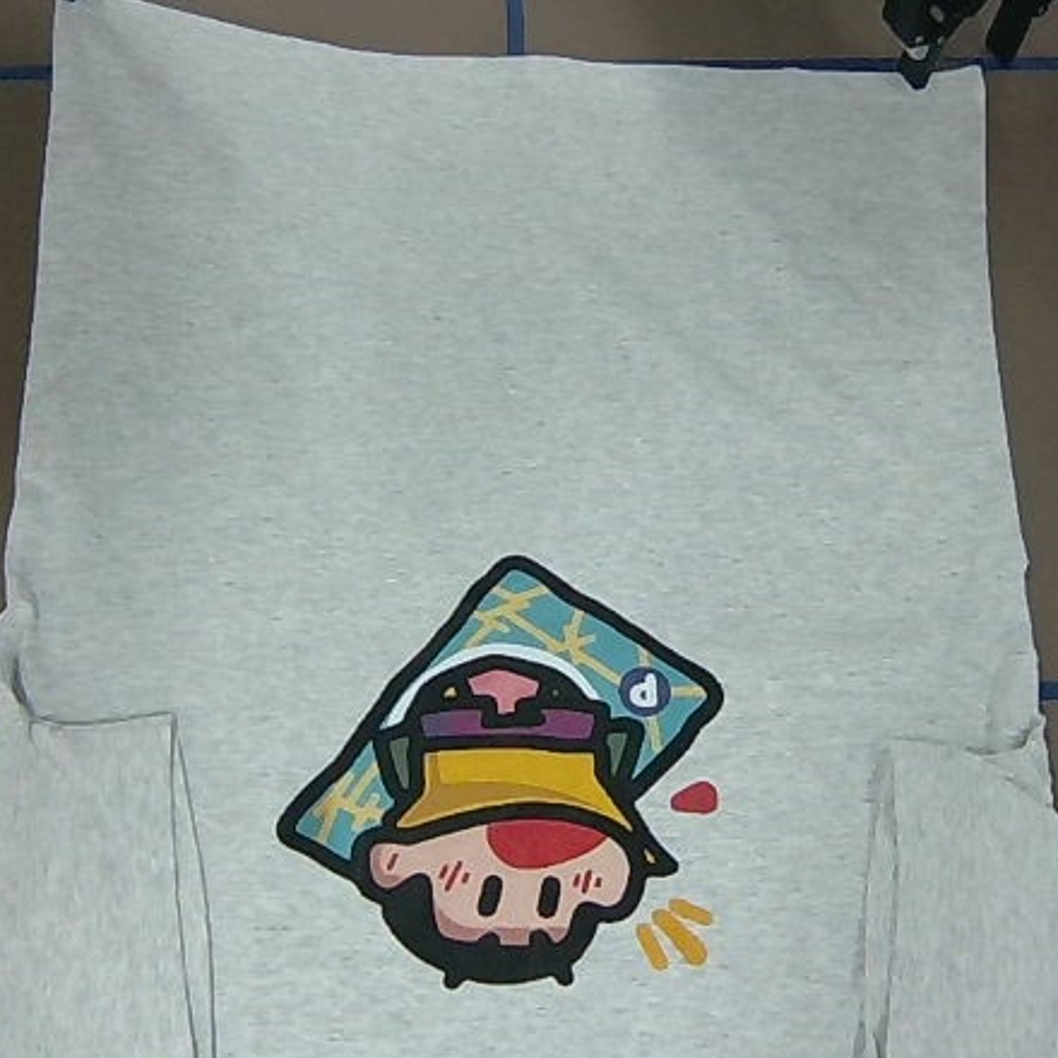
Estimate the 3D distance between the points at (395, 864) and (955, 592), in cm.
31.7
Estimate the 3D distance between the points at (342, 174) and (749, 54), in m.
0.260
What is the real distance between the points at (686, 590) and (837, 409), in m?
0.136
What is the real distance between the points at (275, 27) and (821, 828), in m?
0.575
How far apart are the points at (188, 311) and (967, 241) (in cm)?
44.2
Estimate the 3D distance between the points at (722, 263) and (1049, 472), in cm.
21.6
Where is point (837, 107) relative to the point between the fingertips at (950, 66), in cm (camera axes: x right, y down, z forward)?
-7.1, 2.9, -1.8
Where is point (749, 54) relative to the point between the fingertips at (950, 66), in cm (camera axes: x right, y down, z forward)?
-12.2, -0.9, 0.6
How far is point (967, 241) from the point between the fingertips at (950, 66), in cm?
12.4
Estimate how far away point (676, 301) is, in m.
0.931
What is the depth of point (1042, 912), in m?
0.793
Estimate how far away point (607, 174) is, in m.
0.968
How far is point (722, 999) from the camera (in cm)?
78.0
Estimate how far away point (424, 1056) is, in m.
0.762
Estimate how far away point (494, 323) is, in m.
0.920
